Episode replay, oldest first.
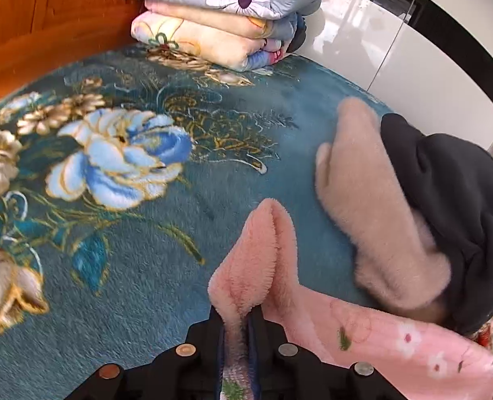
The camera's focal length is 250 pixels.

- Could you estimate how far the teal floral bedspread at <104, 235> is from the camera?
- 18.9 cm.
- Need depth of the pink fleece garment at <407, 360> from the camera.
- 15.5 cm.
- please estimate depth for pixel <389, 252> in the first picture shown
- 21.6 cm.
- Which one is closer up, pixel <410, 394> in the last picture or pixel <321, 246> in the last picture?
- Pixel <410, 394> in the last picture.
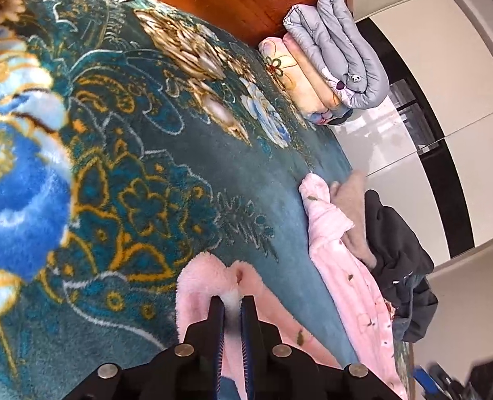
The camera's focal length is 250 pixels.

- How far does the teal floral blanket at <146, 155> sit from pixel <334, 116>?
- 117.6 cm.
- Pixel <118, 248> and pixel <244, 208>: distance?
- 15.5 cm.
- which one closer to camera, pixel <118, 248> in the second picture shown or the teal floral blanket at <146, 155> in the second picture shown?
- Pixel <118, 248> in the second picture shown.
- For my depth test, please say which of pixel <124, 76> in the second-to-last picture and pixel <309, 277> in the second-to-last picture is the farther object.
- Pixel <124, 76> in the second-to-last picture.
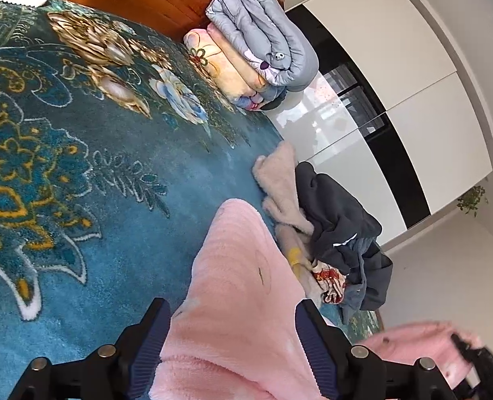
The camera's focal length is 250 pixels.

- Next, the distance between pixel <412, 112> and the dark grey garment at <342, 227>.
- 175.9 cm.
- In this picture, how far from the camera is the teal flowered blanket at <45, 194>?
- 13.0 cm.
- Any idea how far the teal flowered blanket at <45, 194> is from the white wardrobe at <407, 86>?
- 222.4 cm.
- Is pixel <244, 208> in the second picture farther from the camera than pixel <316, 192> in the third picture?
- No.
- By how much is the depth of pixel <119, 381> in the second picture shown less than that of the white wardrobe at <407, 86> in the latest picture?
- 149.3 cm.
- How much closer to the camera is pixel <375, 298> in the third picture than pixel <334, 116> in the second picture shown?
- 56.1 cm.
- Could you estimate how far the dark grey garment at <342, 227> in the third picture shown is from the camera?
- 52.9 cm.
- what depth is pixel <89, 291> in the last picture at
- 12.4 cm.
